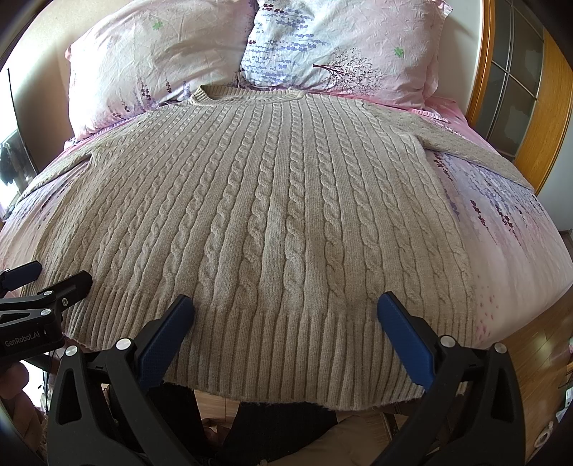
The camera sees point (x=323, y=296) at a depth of 109 mm.
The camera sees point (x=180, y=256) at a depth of 126 mm.
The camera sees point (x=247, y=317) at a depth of 104 mm.
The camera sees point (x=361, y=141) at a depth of 229 mm.
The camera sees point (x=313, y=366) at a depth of 88 mm.
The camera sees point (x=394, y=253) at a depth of 128 mm.
